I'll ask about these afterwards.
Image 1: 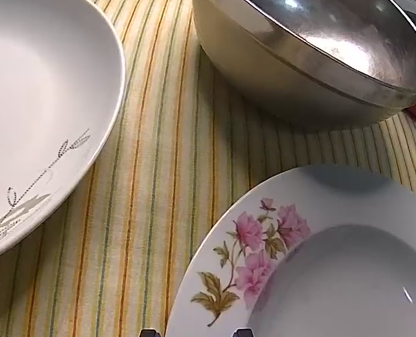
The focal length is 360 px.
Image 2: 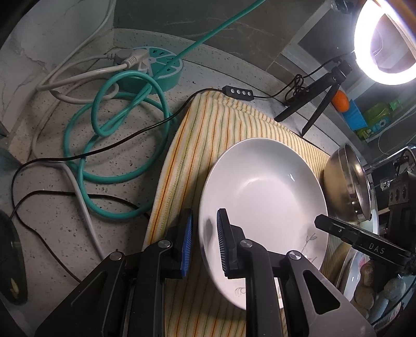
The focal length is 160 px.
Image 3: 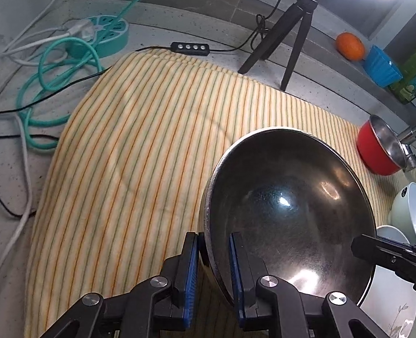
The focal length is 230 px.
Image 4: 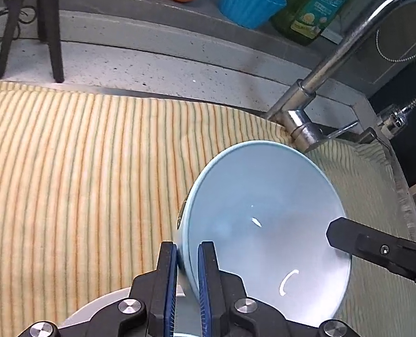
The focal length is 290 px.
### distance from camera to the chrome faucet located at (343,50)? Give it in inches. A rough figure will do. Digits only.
12

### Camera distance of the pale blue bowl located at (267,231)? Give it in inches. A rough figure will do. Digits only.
7

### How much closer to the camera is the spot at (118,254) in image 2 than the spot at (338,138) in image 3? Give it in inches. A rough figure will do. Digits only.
10

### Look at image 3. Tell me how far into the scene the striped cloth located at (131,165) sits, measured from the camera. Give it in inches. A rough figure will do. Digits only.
8

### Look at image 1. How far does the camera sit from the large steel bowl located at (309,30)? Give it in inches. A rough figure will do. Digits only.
9

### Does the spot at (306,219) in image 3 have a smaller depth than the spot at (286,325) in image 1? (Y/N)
N.

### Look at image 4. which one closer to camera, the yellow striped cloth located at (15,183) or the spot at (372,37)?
yellow striped cloth located at (15,183)

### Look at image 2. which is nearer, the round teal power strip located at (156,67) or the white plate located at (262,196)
white plate

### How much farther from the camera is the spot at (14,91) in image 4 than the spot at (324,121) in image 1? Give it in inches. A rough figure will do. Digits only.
3

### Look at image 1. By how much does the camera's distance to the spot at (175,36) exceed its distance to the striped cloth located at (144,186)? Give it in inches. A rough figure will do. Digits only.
2

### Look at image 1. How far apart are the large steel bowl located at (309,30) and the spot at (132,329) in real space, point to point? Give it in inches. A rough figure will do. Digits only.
8

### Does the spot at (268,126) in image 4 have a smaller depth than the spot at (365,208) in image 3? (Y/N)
N.

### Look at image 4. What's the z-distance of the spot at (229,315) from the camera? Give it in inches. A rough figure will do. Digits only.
3

